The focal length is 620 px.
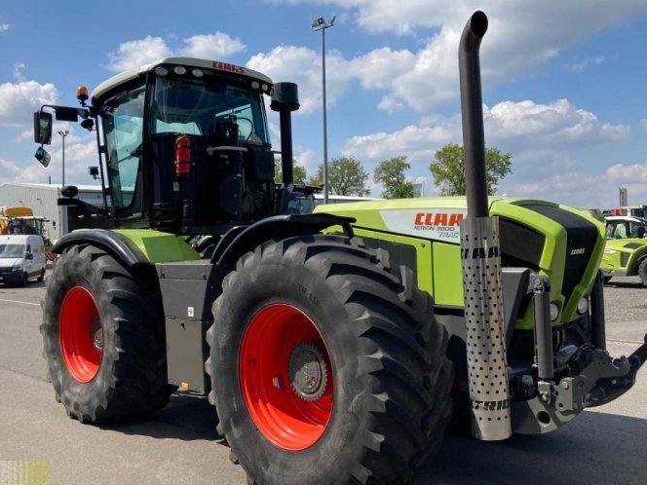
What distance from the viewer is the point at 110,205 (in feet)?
20.0

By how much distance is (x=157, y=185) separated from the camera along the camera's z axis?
5272 millimetres

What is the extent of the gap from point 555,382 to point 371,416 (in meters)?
1.07

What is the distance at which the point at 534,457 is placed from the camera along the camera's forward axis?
425 centimetres

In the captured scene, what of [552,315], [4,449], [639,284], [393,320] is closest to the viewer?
[393,320]

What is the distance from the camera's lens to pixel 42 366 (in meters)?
7.54

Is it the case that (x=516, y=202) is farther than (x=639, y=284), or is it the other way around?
(x=639, y=284)

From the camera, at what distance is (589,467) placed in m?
4.05

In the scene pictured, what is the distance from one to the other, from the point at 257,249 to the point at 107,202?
10.1 ft

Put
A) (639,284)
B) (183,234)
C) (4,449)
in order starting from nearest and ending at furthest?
(4,449) → (183,234) → (639,284)

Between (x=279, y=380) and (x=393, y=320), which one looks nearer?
(x=393, y=320)

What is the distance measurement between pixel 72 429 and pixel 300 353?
2.47 m

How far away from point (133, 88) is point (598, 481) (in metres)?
4.66

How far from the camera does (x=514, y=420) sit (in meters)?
3.17

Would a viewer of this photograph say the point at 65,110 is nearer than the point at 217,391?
No

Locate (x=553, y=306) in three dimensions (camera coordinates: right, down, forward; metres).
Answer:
(1.34, 0.37, 3.61)

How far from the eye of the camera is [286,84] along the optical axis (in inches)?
229

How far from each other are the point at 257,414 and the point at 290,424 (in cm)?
21

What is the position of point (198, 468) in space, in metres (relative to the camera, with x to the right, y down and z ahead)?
(-0.82, 1.49, 4.06)

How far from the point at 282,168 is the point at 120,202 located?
1.59m

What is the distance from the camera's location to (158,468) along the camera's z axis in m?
4.10

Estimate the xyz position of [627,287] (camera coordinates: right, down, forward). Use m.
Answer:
(8.49, 1.27, 17.38)

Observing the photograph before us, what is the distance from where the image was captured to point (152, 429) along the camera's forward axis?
497 centimetres
